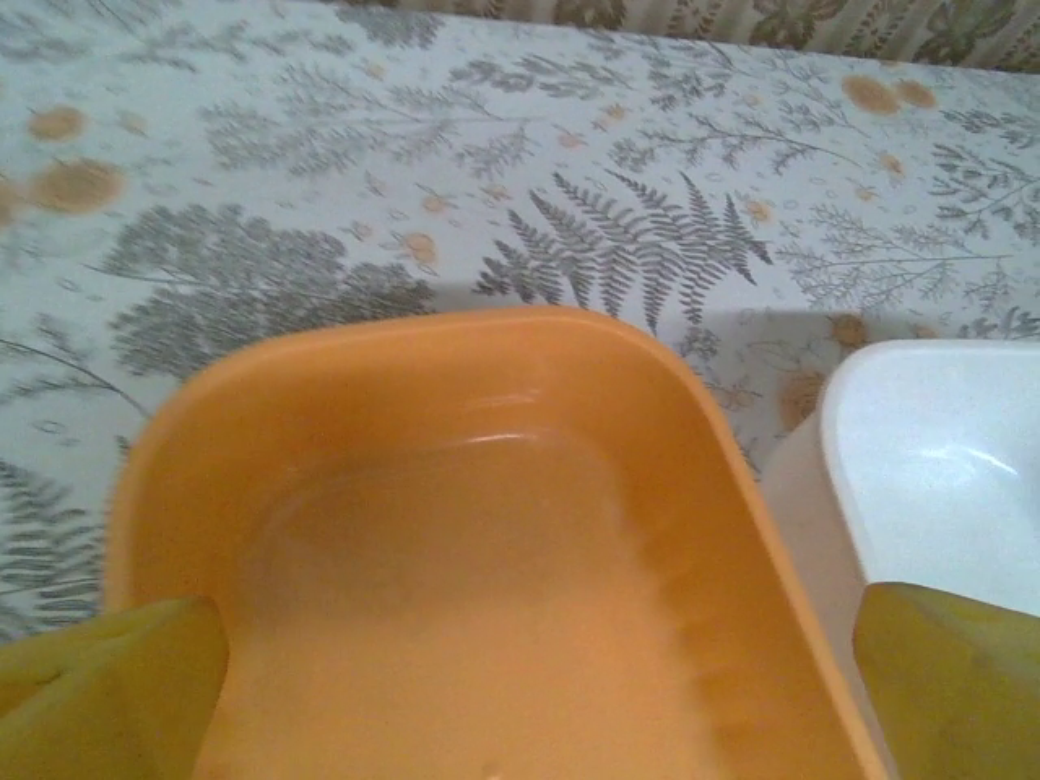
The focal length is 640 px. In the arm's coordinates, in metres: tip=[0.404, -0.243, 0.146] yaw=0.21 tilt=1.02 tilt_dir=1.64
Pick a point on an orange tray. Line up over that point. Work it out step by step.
Orange tray: at (478, 537)
Going straight down, the gripper lands at: (451, 703)
Gap right in the picture: about 0.007 m
Gap up in the picture: about 0.053 m
Picture right, in the arm's axes = (cos(yaw), sin(yaw)) = (cos(0.21), sin(0.21)) = (0.978, 0.208)
Picture up, in the arm's axes = (-sin(yaw), cos(yaw)) = (-0.208, 0.978)
Move = gap right * picture right + gap up * picture up = 0.007 * (0.978, 0.208) + 0.053 * (-0.208, 0.978) = (-0.004, 0.053) m
Target = tip + move = (0.404, -0.243) + (-0.004, 0.053) = (0.400, -0.190) m
Length of the move = sqrt((-0.004)^2 + 0.053^2) = 0.053 m
Lined up already (within 0.02 m)? 0.053 >= 0.02, so no
